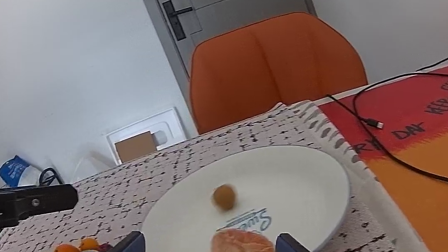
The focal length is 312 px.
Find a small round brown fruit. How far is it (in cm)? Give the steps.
Location: (224, 197)
Endpoints: (224, 184), (224, 211)
Apparent size = 211 - 184 = 27 px
Physical size ~ 3.0 cm
Distance = focal length * physical size / apparent size = 312 * 3.0 / 27 = 34.7 cm
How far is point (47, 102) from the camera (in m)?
1.767
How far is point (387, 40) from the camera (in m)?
0.971
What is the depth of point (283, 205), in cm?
30.9
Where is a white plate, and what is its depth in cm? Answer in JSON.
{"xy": [304, 176], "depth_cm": 31.4}
